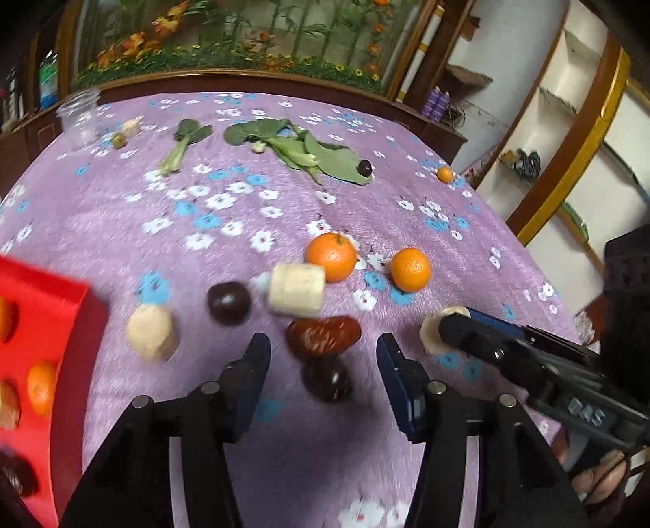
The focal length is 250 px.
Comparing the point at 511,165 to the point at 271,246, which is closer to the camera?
the point at 271,246

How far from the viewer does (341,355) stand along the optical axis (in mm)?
151

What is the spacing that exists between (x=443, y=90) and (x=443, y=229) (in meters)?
1.482

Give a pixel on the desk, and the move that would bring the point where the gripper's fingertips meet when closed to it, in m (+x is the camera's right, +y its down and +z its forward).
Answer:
[406,202], offset (0.107, -0.126, 0.172)

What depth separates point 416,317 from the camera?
0.623 ft

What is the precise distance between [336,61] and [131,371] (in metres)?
1.463

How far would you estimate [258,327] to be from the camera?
14.7 cm

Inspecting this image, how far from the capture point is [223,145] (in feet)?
0.902

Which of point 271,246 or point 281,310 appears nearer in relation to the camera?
point 281,310

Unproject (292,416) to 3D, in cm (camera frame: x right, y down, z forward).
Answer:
(-1.7, 7.8, 12.0)

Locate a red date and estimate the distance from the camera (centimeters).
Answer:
(322, 336), 13.2 centimeters

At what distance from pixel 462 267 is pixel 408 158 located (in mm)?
294

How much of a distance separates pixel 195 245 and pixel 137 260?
47mm

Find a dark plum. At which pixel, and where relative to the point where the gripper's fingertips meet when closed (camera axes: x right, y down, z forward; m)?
(328, 379), offset (0.002, 0.020, -0.010)

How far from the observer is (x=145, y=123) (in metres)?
0.280

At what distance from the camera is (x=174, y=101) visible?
35.4 cm

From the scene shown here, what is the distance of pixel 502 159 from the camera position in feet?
3.108

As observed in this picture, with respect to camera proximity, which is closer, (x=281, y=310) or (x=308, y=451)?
(x=308, y=451)

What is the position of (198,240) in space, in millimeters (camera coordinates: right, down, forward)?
(-96, -25, 173)

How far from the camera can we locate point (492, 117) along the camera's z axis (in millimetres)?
1099
